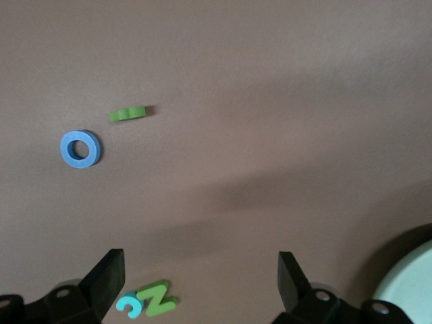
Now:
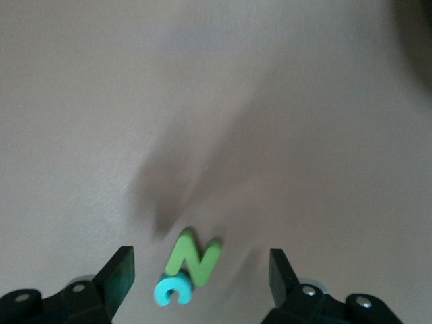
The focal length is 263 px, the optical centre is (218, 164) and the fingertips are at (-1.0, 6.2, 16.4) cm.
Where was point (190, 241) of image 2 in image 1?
[165, 290]
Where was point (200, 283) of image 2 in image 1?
[149, 314]
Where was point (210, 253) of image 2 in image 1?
[169, 304]
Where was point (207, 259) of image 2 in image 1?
[164, 306]
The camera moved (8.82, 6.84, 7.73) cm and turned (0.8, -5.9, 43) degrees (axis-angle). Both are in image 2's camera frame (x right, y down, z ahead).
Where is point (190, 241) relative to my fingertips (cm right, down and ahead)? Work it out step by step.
In image 1: (165, 290)
Lens distortion: small
Corrected for the turn = (165, 290) rotated by (-0.8, 5.9, -43) degrees = (292, 287)
Parallax in x = 292 - 190 = 102 px
Pixels from centre = 292 - 218 = 74 px
Depth = (focal length · move right - pixels from centre · move ahead) / parallax = (263 · 8.82 - 74 · 7.73) / 102 = (2319.66 - 572.02) / 102 = 1747.64 / 102 = 17.1 cm
Right of the camera = (x - centre x) · depth / focal length = (190 - 218) · 17.1 / 263 = -1.8 cm
Down from the camera = (y - centre y) · depth / focal length = (241 - 164) · 17.1 / 263 = 5.0 cm
From the fingertips = (right, down, depth) - fingertips = (-1.8, 5.0, 17.1) - (-1.0, 6.2, 16.4) = (-0.8, -1.2, 0.7) cm
Would closing now pinch that exact spot? maybe
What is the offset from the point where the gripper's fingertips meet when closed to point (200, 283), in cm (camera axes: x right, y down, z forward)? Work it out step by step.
In image 1: (149, 314)
Lens distortion: small
Corrected for the turn = (149, 314) rotated by (-0.8, 5.9, -43) degrees = (297, 316)
Parallax in x = 297 - 200 = 97 px
Pixels from centre = 297 - 218 = 79 px
Depth = (focal length · move right - pixels from centre · move ahead) / parallax = (263 · 8.82 - 79 · 7.73) / 97 = (2319.66 - 610.67) / 97 = 1708.99 / 97 = 17.6 cm
Right of the camera = (x - centre x) · depth / focal length = (200 - 218) · 17.6 / 263 = -1.2 cm
Down from the camera = (y - centre y) · depth / focal length = (283 - 164) · 17.6 / 263 = 8.0 cm
From the fingertips = (right, down, depth) - fingertips = (-1.2, 8.0, 17.6) - (-1.0, 6.2, 16.4) = (-0.2, 1.8, 1.2) cm
Would closing now pinch that exact spot? no
